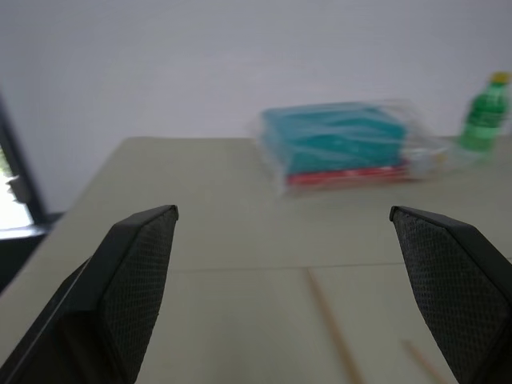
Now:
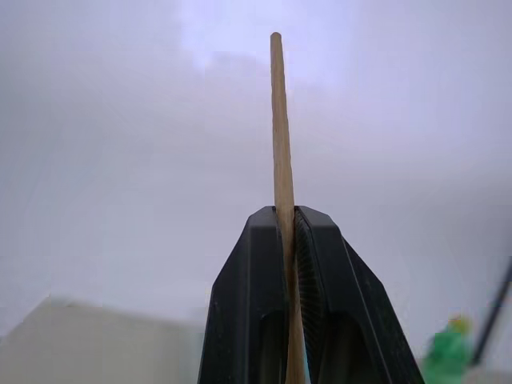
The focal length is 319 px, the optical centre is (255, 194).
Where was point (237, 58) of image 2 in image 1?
out of view
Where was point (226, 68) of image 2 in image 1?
out of view
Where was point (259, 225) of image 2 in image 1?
on the gripper
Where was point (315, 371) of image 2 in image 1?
on the gripper
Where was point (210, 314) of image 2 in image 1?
on the gripper
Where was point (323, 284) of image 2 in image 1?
on the gripper
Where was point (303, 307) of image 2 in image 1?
on the gripper
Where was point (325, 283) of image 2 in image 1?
on the gripper
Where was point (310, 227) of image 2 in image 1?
on the gripper
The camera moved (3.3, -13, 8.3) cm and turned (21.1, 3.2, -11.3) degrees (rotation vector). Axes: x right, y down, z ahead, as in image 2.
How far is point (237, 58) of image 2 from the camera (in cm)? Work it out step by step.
Match in image 1: out of view, so can't triangulate
Estimated depth: about 50.7 cm
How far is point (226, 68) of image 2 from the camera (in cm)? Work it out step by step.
Match in image 1: out of view, so can't triangulate
Estimated depth: about 50.9 cm
